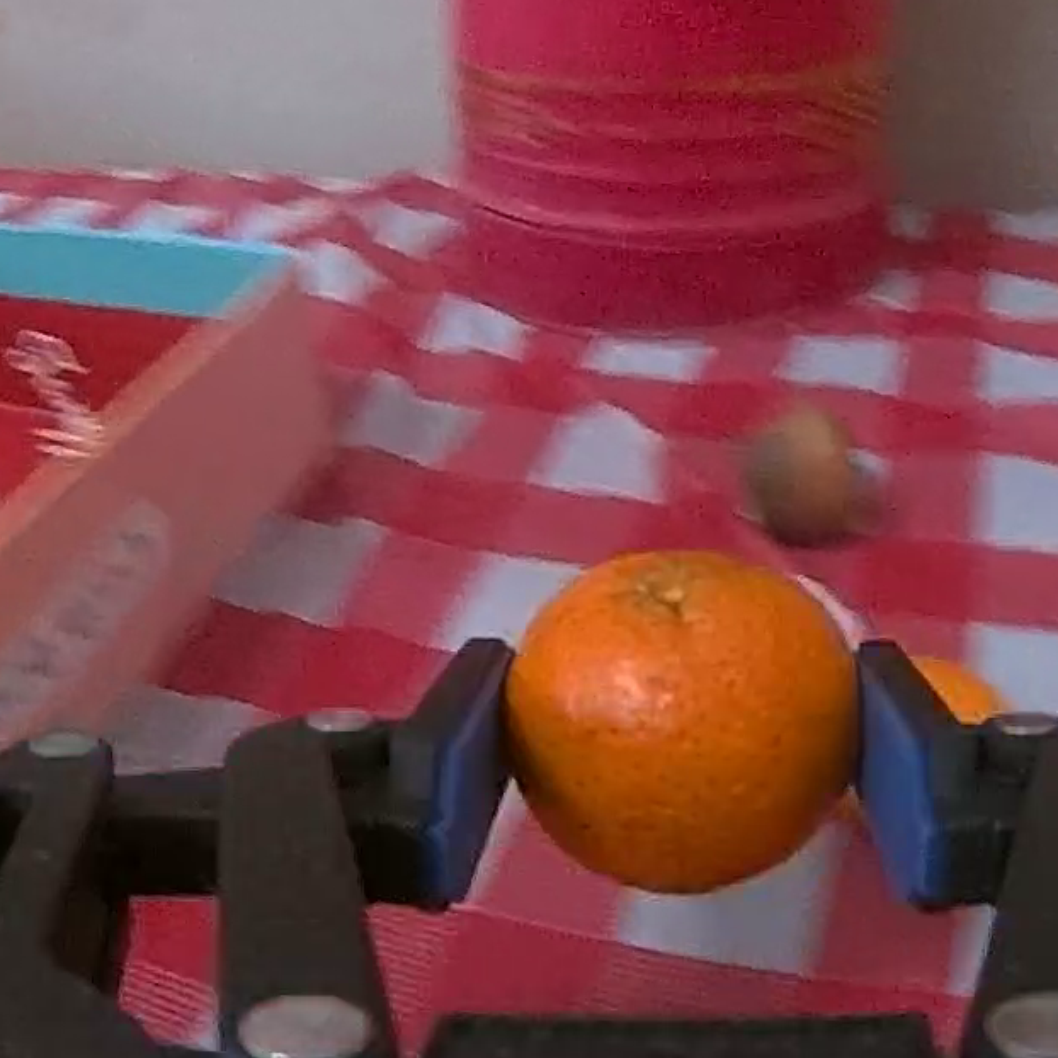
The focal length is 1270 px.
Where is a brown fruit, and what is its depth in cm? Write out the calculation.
Position in the image: (805, 485)
Opposite edges: (773, 420), (833, 540)
Span in the image = √((833 − 773)² + (540 − 420)²) = 134 px
Real span ≈ 3.0 cm
Depth = focal length × real span / span in the image = 1270 × 3.0 / 134 = 28.4 cm
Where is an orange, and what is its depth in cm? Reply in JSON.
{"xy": [682, 691], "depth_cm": 11.6}
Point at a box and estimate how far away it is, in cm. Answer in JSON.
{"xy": [31, 437], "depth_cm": 32.1}
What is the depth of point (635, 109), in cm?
35.4
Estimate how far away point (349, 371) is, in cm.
35.2
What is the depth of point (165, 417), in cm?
23.7
